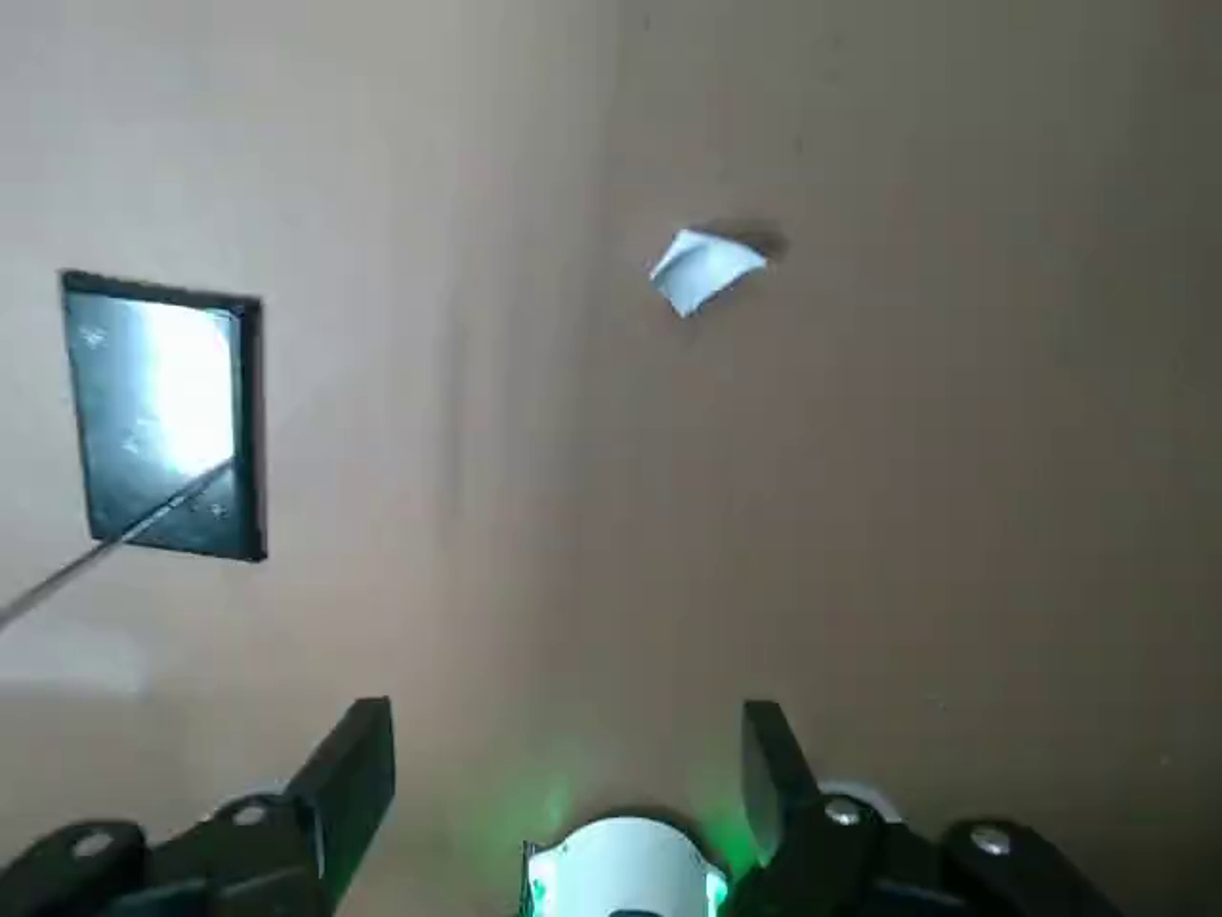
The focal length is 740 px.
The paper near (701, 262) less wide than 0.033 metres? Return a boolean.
false

